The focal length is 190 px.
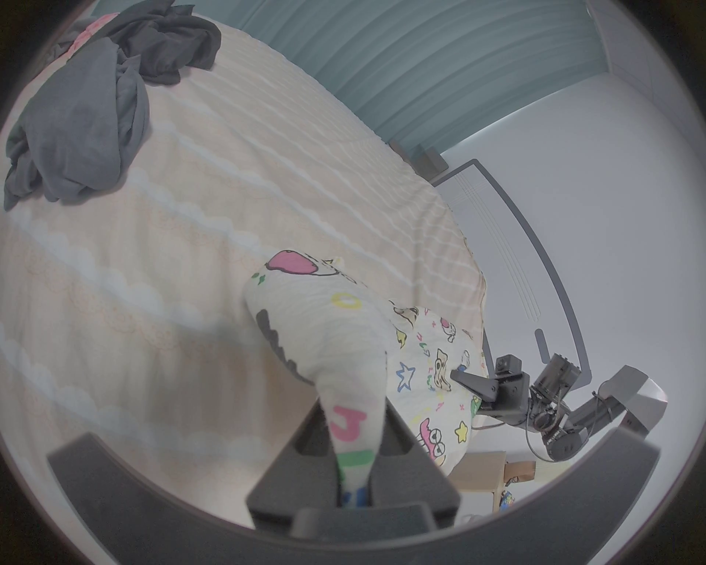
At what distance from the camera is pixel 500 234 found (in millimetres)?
862

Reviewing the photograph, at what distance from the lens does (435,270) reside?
51.2cm

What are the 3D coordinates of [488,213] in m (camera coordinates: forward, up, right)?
(0.937, 0.407, 0.795)

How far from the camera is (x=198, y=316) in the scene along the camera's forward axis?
104 millimetres

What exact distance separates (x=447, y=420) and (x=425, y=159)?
1.638m

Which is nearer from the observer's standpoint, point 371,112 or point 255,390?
point 255,390

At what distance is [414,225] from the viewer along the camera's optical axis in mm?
557

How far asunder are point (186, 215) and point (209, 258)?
0.042 meters

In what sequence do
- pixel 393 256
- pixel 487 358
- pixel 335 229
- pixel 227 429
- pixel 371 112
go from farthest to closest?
pixel 371 112 > pixel 487 358 > pixel 393 256 > pixel 335 229 > pixel 227 429

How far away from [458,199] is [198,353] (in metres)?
1.401

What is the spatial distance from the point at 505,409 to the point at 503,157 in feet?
4.961

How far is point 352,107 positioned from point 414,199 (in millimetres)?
990

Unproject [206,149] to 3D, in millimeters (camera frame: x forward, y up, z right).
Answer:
(142, 140, -153)

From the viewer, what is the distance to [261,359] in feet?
0.395

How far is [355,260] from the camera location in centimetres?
26.2

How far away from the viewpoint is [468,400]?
0.173 m

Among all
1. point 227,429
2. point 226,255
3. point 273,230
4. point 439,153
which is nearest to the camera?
point 227,429

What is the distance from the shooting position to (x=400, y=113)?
1.088 m

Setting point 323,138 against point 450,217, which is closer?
point 323,138

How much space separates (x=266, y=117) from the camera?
24.2 centimetres

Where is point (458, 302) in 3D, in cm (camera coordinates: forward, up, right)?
(52.8, -5.9, 31.8)

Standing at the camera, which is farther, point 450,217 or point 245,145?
point 450,217

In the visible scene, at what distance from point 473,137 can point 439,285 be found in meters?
1.519
